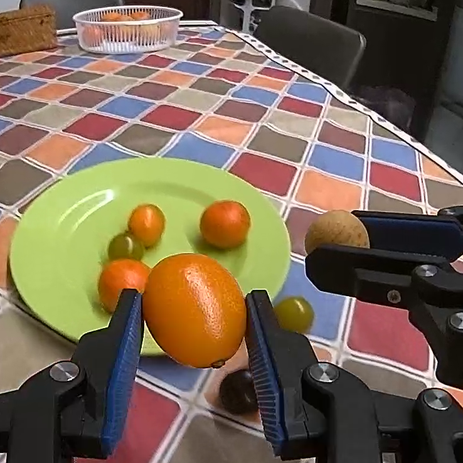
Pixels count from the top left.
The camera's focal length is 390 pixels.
(1) If the image were flipped so that up becomes down, which side of the green fruit @ (x=293, y=312) would the orange @ (x=192, y=301) be on, right or left?
Options: right | left
Solution: left
(2) If air were blown at the green plate @ (x=63, y=236) from the photo's middle outward, which way would the green plate @ (x=63, y=236) be pushed, right or left?
Options: left | right
Solution: left
